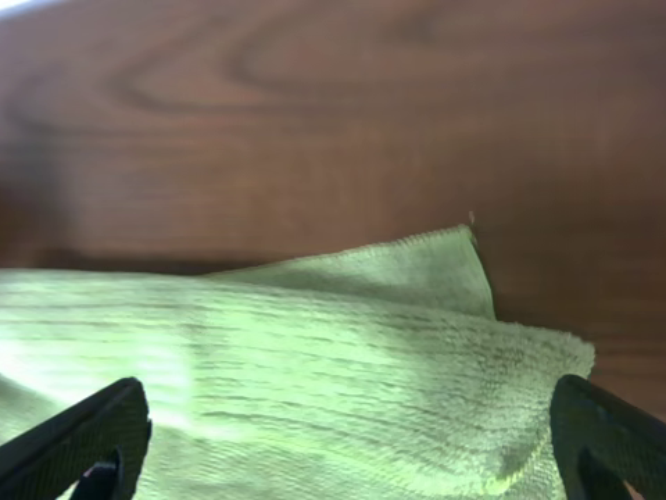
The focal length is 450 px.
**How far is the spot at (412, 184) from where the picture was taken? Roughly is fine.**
21 cm

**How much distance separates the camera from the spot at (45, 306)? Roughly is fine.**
23 cm

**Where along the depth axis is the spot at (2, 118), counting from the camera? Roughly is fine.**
35 cm

